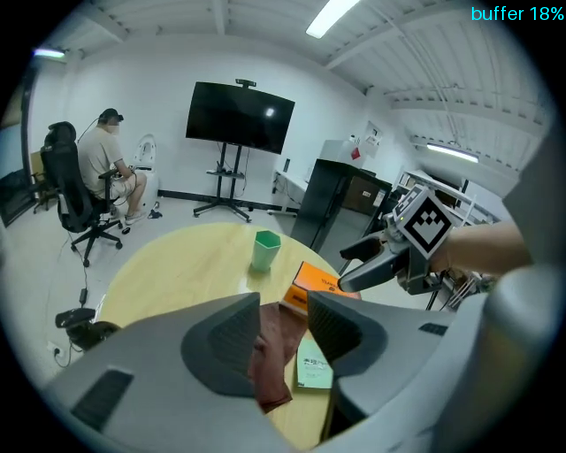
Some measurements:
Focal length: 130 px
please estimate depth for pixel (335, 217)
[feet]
Around 2.8 ft.
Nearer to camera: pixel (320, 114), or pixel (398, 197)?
Pixel (320, 114).
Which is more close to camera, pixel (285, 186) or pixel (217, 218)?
Pixel (217, 218).
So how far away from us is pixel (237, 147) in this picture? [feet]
Around 7.4 ft.
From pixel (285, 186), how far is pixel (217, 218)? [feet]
Around 5.5 ft.
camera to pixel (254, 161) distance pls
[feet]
Around 8.5 ft.
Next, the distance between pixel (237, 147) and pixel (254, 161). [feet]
Around 1.5 ft.
